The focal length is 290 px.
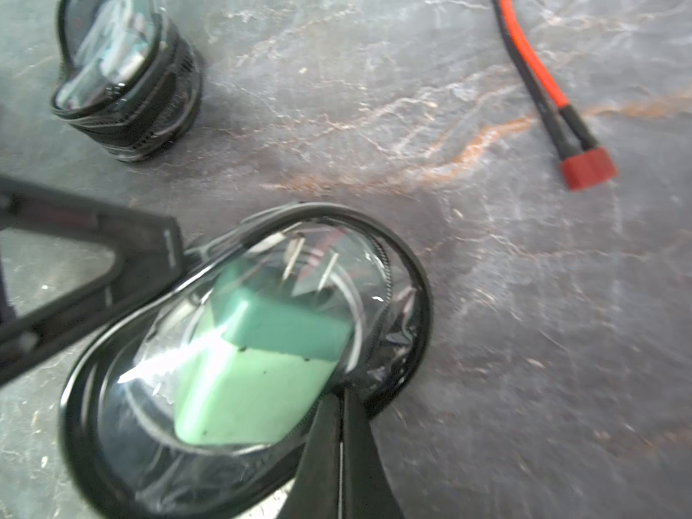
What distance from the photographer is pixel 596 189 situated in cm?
10.9

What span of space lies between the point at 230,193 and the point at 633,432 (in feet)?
0.58

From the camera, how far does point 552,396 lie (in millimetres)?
99

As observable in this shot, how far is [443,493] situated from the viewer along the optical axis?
0.10m

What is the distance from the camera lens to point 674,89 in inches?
4.36

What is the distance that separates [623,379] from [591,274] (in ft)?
0.10

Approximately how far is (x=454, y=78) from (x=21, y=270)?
0.885ft

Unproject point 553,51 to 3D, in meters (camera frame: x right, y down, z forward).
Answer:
(0.089, -0.083, 0.125)

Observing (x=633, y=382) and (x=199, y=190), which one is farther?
(x=199, y=190)

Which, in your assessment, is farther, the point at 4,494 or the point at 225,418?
the point at 4,494

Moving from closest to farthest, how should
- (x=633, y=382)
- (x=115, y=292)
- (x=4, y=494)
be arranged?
(x=115, y=292) → (x=633, y=382) → (x=4, y=494)

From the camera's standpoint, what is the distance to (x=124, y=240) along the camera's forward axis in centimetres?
6.8

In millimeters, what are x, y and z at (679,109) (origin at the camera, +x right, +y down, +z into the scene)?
(122, -51, 109)

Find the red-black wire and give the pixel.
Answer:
[532, 83]

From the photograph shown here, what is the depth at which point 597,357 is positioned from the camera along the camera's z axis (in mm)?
98

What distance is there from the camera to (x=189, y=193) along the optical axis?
0.16 metres

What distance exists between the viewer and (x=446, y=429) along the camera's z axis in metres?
0.10

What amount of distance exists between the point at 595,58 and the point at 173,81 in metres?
0.20
